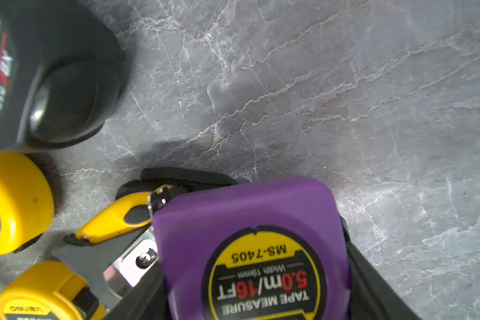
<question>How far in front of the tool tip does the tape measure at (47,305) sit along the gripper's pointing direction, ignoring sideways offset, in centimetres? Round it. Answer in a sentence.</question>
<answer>To be level with the tape measure at (47,305), the gripper must still advance 1cm.</answer>
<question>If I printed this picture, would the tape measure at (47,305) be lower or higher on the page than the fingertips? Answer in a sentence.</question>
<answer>In the picture, the tape measure at (47,305) appears lower than the fingertips.</answer>
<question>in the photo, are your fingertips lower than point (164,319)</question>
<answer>No.</answer>
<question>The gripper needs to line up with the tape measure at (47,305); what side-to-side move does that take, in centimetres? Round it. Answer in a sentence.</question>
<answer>Measured sideways from the fingers, the position of the tape measure at (47,305) is 13cm to the left.</answer>
